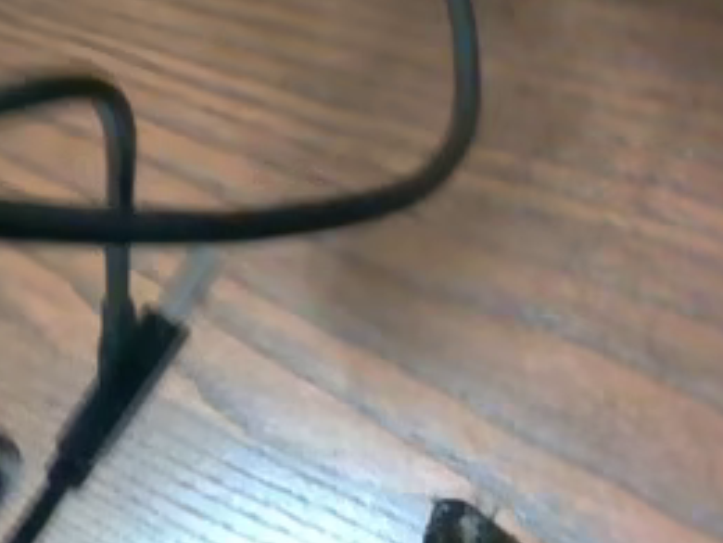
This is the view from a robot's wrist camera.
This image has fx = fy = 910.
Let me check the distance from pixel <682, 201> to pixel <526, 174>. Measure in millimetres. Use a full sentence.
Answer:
As the crow flies, pixel <682, 201> to pixel <526, 174> is 33 mm.
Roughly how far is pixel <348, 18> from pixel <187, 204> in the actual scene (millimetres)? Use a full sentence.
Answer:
Measured point to point, pixel <348, 18> and pixel <187, 204> are 66 mm apart.
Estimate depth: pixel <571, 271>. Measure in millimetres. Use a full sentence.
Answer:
The depth of pixel <571, 271> is 223 mm.
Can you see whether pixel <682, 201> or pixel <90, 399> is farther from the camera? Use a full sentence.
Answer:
From the camera's viewpoint, the farther of pixel <682, 201> and pixel <90, 399> is pixel <90, 399>.
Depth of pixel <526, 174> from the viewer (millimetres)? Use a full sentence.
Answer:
The photo places pixel <526, 174> at a depth of 227 mm.
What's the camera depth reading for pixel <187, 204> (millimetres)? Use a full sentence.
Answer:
The depth of pixel <187, 204> is 253 mm.
